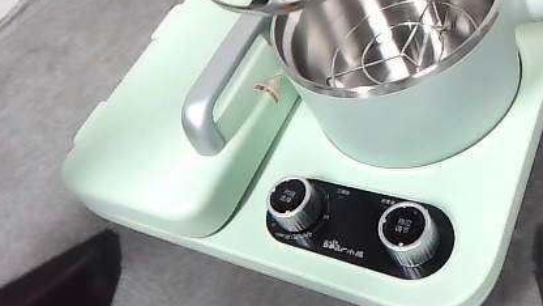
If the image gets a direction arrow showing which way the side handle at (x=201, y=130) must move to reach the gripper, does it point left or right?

right

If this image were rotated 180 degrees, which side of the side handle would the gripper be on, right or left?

left

